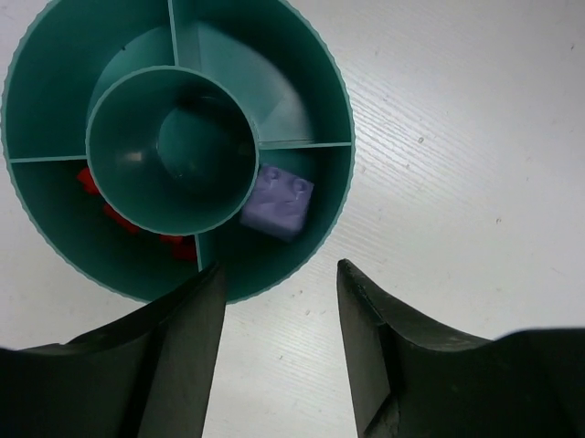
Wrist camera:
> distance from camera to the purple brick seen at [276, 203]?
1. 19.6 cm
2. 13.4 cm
1
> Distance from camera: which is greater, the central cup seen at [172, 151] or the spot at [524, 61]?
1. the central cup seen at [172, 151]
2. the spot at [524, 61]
2
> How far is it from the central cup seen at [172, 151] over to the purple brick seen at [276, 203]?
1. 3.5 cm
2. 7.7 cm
2
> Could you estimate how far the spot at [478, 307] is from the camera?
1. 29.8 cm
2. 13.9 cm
1
